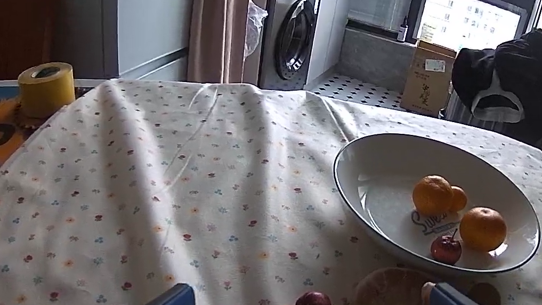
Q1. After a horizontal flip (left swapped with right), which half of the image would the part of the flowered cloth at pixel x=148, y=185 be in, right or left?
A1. Right.

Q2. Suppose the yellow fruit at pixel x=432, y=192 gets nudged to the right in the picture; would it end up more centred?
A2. No.

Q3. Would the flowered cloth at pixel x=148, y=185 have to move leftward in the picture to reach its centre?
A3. No.

